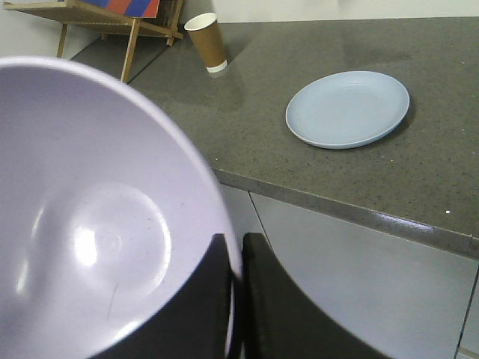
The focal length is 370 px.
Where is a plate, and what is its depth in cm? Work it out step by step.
Position in the image: (346, 110)
Opposite edges: (287, 109), (407, 109)
Span in the image = 407 - 287 = 120 px
Real span ≈ 22.1 cm
Distance from the camera = focal length × real span / span in the image = 370 × 22.1 / 120 = 68.1 cm
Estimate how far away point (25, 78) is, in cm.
12.7
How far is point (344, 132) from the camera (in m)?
0.685
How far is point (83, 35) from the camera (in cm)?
146.5
